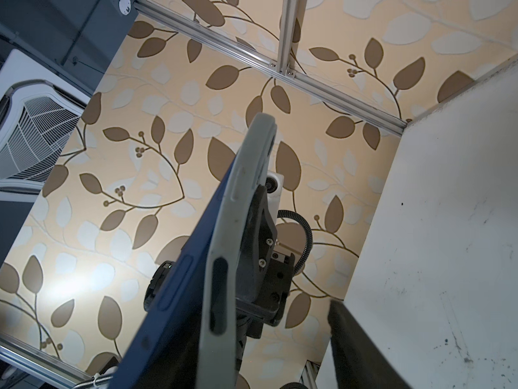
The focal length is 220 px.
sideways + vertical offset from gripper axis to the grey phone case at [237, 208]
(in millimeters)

12mm to the left, 44mm up.

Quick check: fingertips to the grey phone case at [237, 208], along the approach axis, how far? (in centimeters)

Around 1.1cm.

